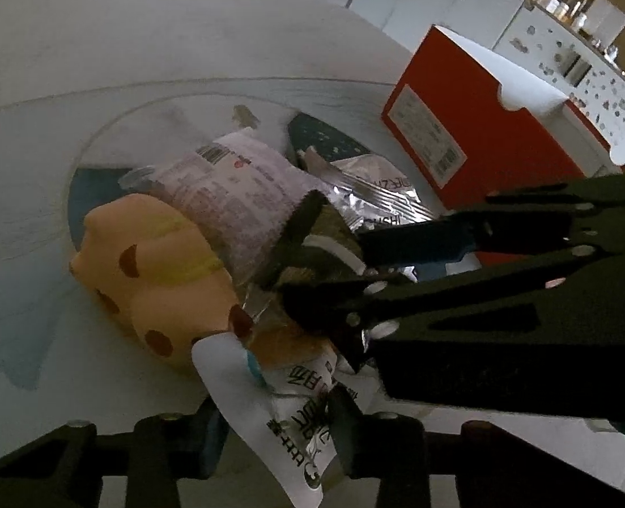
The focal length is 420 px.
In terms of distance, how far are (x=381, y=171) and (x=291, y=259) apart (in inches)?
4.02

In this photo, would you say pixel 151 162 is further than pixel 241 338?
Yes

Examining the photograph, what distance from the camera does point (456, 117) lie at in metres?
0.325

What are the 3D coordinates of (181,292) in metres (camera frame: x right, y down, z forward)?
(-0.047, 0.013, 0.148)

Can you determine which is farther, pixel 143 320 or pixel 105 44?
pixel 105 44

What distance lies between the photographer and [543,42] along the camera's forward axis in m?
1.670

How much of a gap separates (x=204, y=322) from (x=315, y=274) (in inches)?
1.87

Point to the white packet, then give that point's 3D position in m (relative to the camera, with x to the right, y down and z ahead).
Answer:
(283, 417), at (-0.010, 0.055, 0.137)

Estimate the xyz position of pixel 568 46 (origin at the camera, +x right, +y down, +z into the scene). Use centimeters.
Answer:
(122.6, -101.4, 158.3)

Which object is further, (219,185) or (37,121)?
(37,121)

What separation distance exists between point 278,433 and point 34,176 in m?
0.194

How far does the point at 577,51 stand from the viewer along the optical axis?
5.108ft

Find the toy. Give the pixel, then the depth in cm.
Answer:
[158,280], 14.7 cm

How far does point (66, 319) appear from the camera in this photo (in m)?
0.163

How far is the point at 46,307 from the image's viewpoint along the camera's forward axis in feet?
0.533

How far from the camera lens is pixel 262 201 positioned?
0.194 meters

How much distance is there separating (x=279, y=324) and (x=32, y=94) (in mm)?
249

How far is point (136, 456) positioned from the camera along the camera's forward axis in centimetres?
7.6

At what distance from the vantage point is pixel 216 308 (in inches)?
6.06
